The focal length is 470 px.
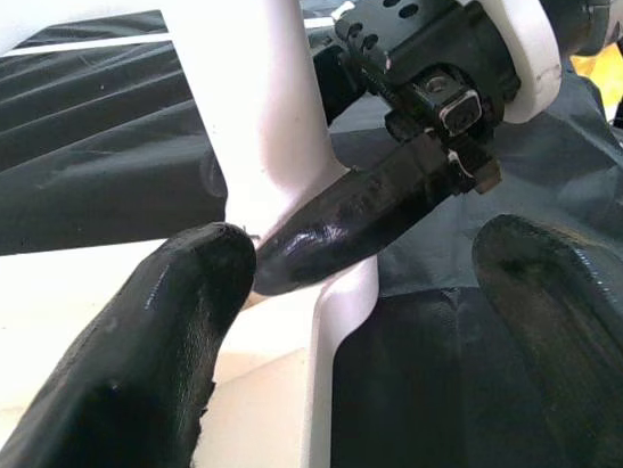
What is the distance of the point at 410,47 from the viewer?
122 millimetres

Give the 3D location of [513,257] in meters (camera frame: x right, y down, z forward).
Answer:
(0.038, 0.005, 0.086)

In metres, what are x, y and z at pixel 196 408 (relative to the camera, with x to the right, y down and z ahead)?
(-0.018, 0.028, 0.074)

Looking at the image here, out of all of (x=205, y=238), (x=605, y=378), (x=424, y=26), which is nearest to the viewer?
(x=605, y=378)

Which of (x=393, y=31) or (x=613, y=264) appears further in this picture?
(x=393, y=31)

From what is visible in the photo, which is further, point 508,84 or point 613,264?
point 508,84

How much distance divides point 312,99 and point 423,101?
3.4cm

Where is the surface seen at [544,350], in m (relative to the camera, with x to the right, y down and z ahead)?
(0.039, 0.019, 0.075)

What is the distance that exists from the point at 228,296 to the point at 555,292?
0.191 feet

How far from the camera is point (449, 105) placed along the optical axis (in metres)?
0.123

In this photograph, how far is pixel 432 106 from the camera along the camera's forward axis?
12.5cm

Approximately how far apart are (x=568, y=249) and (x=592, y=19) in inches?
3.42

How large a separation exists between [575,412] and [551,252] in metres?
0.024

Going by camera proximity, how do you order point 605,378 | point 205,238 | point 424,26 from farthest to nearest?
point 424,26, point 205,238, point 605,378

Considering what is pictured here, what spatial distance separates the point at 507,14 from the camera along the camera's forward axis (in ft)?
0.365

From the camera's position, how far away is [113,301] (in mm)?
68

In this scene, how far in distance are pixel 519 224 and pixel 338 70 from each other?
0.324ft

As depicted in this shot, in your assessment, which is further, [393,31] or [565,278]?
[393,31]

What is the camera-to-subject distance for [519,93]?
129 millimetres

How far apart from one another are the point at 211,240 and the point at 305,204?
0.059 m

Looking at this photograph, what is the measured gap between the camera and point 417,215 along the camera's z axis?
0.421ft

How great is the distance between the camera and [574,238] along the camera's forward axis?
7.4 cm

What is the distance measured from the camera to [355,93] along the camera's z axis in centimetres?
16.8
